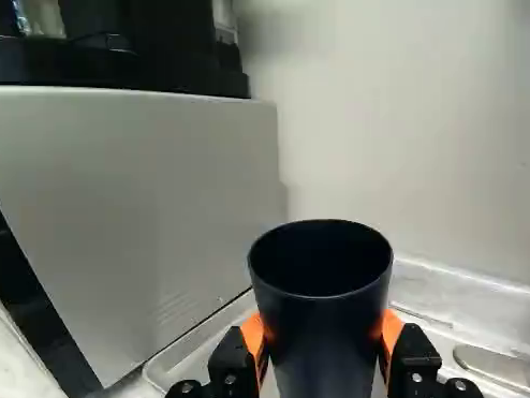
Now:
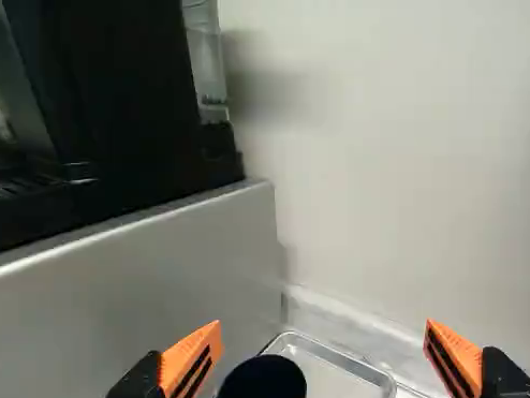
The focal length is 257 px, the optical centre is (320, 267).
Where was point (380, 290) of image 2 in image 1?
[374, 216]
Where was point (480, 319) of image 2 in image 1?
[465, 230]
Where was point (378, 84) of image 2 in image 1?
[368, 10]
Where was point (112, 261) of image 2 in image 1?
[140, 118]
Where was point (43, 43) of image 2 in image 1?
out of view
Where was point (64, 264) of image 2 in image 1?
[104, 104]
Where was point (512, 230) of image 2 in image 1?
[488, 133]
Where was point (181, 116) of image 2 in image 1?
[200, 21]
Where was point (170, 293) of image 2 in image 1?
[185, 173]
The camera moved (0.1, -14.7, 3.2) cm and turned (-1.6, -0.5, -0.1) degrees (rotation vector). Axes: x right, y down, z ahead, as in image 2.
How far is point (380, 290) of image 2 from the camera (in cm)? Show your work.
Same point in image 1: (374, 216)
Lens distortion: small
With the camera's turn undone = (374, 216) rotated by (1.6, 0.5, 0.1) degrees = (377, 208)
Parallax in y = 208 - 290 = -82 px
Pixels from centre = 208 - 267 = -59 px
Depth = (focal length * move down - pixels from centre * move ahead) / parallax = (257 * (-14.7) - (-59) * 3.2) / (-82) = (-3777.9 - (-188.8)) / (-82) = -3589.1 / (-82) = 43.8 cm
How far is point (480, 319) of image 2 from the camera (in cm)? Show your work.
Same point in image 1: (465, 230)
Lens distortion: small
With the camera's turn undone = (465, 230) rotated by (1.6, 0.5, 0.1) degrees = (469, 223)
Parallax in y = 223 - 319 = -96 px
Pixels from centre = 223 - 267 = -44 px
Depth = (focal length * move down - pixels from centre * move ahead) / parallax = (257 * (-14.7) - (-44) * 3.2) / (-96) = (-3777.9 - (-140.8)) / (-96) = -3637.1 / (-96) = 37.9 cm
